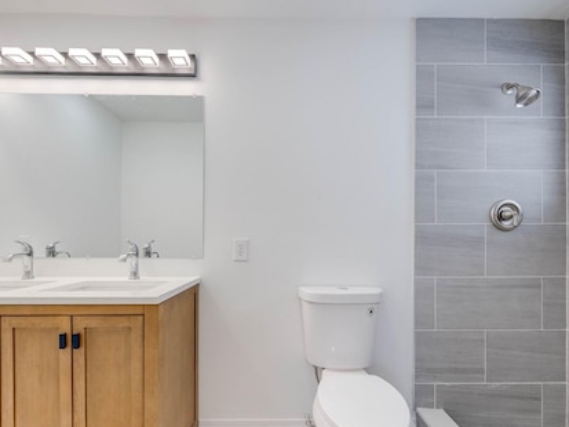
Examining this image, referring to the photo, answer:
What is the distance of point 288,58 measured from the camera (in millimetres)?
1969

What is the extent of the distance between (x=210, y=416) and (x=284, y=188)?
1.25 meters

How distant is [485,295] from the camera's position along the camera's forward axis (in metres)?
1.85

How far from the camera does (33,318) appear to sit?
1.26 m

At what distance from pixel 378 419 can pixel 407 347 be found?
0.76 m

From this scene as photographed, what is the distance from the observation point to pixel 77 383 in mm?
1240

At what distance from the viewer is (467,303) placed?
1.85 meters

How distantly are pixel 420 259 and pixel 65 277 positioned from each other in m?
1.83

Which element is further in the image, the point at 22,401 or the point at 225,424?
the point at 225,424

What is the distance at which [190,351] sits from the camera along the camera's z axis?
1.75m

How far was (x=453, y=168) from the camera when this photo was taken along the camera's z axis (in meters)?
1.90

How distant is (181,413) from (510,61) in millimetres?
2352

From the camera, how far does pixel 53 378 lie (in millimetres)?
1248

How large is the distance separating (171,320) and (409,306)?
120cm

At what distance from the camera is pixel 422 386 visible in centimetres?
183

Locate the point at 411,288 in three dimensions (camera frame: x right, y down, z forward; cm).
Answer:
(67, 40, 188)

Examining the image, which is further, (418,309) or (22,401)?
(418,309)

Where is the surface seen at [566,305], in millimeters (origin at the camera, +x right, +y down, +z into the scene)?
(1457, 476, 1827)

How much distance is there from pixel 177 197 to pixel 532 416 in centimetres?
216

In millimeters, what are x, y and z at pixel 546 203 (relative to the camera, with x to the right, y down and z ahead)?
(1352, -48, 1873)
